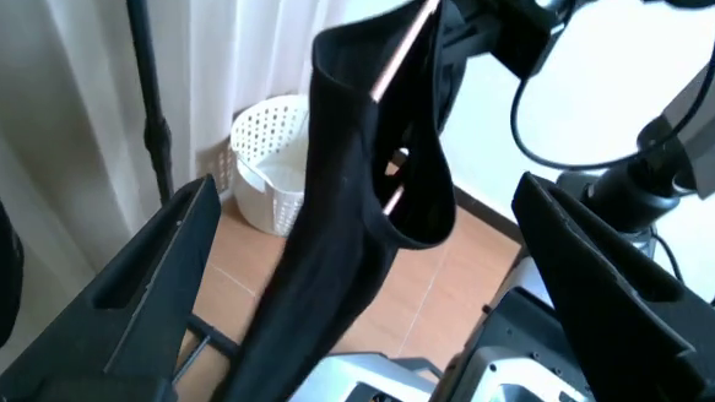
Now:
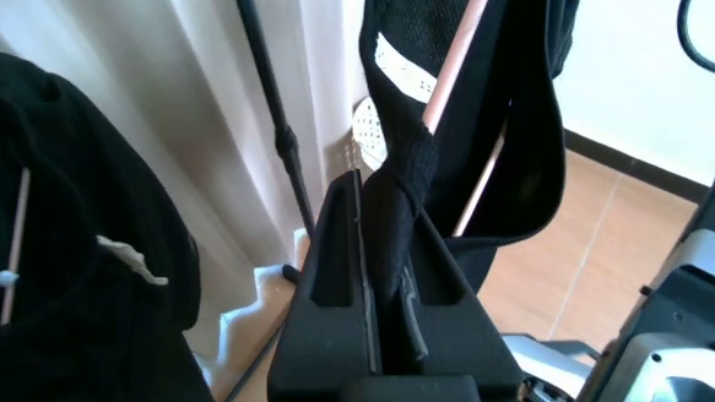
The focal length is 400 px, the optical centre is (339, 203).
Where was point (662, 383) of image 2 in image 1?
[496, 389]
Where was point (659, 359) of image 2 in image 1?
[494, 369]
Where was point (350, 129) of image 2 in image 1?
[227, 137]
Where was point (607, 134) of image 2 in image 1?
[456, 176]
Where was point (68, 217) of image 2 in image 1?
out of view
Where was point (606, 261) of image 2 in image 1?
[448, 287]
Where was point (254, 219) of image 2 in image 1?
[104, 222]
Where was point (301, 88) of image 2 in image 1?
[179, 84]
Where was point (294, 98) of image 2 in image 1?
[170, 93]
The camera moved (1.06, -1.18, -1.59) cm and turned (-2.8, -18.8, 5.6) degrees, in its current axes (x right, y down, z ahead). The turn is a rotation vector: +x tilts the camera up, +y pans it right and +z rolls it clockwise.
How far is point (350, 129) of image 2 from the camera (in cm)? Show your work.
Same point in image 1: (227, 137)
Lens distortion: small
With the camera's turn undone = (227, 137) rotated by (2.8, 18.8, -5.6) degrees = (354, 124)
Shift in y = 124 - 129 = -5 px, too small to triangulate
Estimated depth ~ 113.1 cm
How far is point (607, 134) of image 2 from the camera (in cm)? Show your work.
Same point in image 1: (456, 176)
Lens distortion: small
With the camera's turn undone = (456, 176) rotated by (2.8, 18.8, -5.6) degrees = (616, 129)
Shift in x = 616 - 607 = 9 px, too small to triangulate
Estimated depth ~ 142.9 cm
